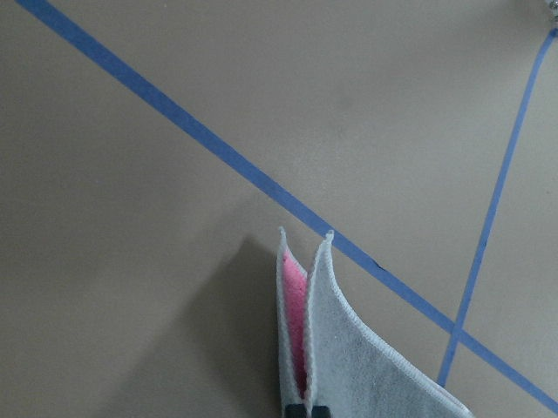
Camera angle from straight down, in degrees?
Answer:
30°
